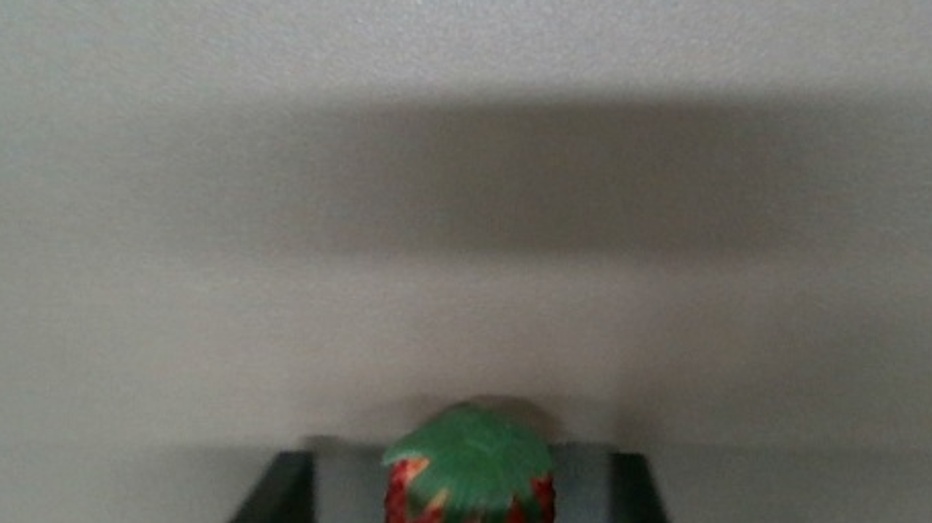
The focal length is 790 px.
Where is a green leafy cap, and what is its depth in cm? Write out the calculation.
Position in the image: (487, 460)
Edge pixels: (414, 476), (549, 459)
Apparent span = √((549 − 414)² + (476 − 459)²) = 136 px
Actual span ≈ 2.4 cm
Depth = focal length × actual span / apparent span = 790 × 2.4 / 136 = 13.9 cm
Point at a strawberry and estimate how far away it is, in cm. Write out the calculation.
Position in the image: (469, 499)
Edge pixels: (385, 502), (552, 502)
Apparent span = 552 − 385 = 167 px
Actual span ≈ 2.9 cm
Depth = focal length × actual span / apparent span = 790 × 2.9 / 167 = 13.7 cm
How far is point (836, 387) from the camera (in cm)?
14.7
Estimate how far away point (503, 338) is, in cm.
14.9
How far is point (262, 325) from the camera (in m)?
0.152
